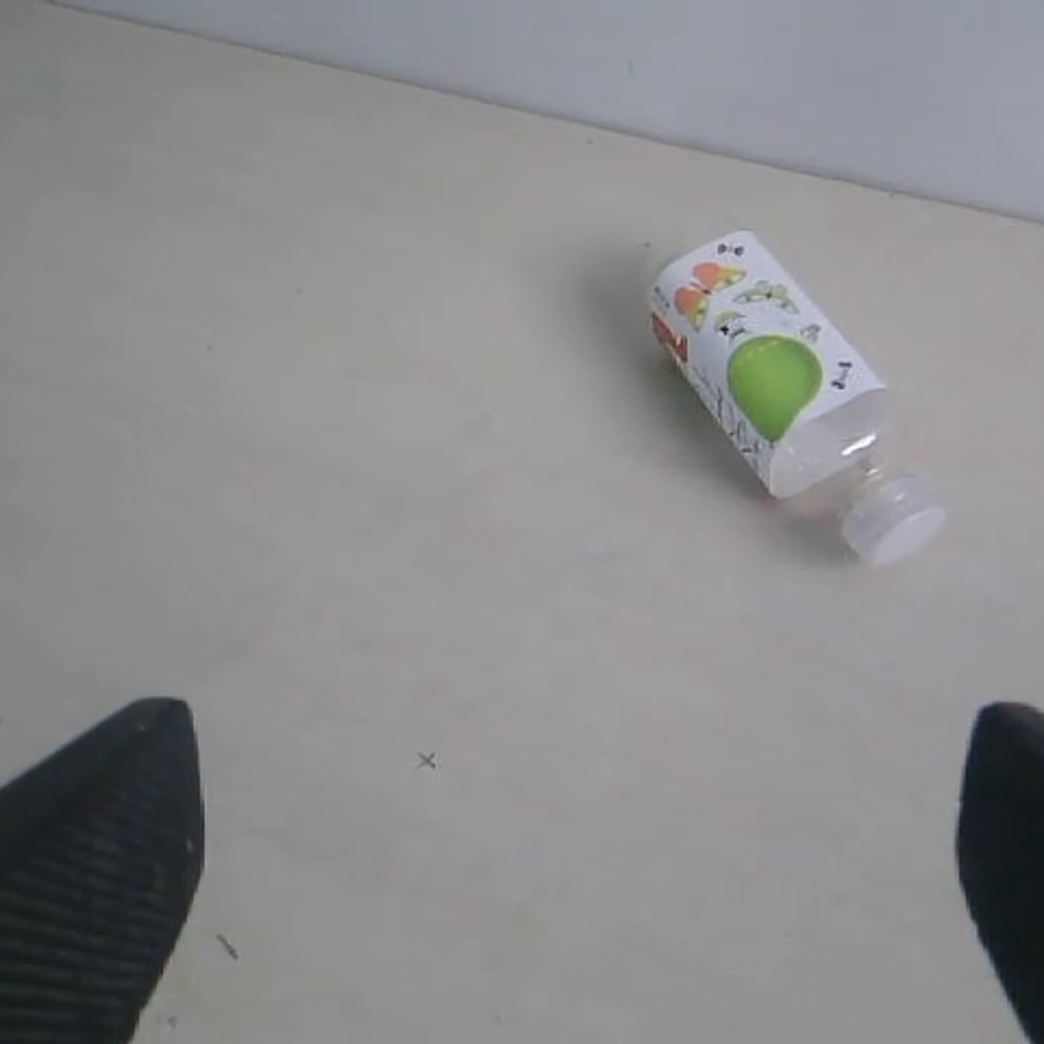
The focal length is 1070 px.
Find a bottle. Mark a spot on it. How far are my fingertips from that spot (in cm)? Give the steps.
Where the fingertips would meet: pixel (593, 782), depth ~ 12.0 cm
Bottle: pixel (797, 401), depth ~ 47.2 cm
Forward = object depth - fingertip depth = 47.2 - 12.0 = 35.2 cm
Right of the fingertips ~ 9.4 cm
Down from the fingertips ~ -6.9 cm
Total distance = sqrt(forward**2 + right**2 + down**2) = sqrt(35.2**2 + 9.4**2 + (-6.9)**2) = 37.1 cm
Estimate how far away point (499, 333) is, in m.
0.598
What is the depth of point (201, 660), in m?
0.519
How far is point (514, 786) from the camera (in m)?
0.466
